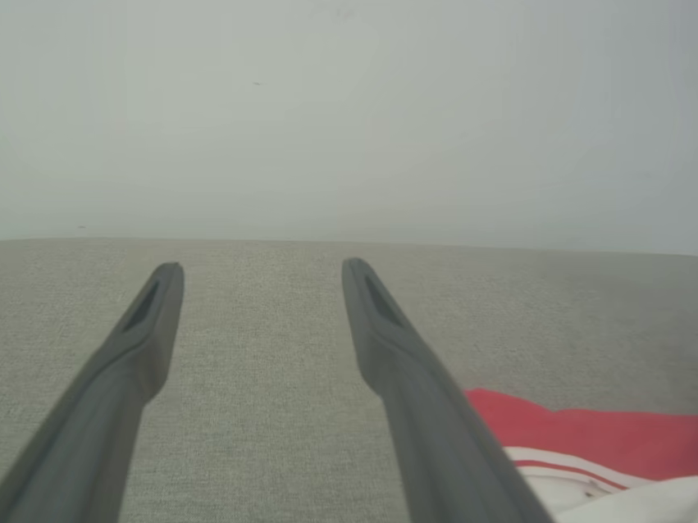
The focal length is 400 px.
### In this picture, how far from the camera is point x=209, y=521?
20.3 cm

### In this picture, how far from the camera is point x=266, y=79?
53.8 cm

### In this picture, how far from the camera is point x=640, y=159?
71.9 cm

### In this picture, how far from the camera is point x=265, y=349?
31.0 cm

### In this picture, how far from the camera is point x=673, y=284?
50.9 cm

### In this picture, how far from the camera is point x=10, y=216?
56.1 cm

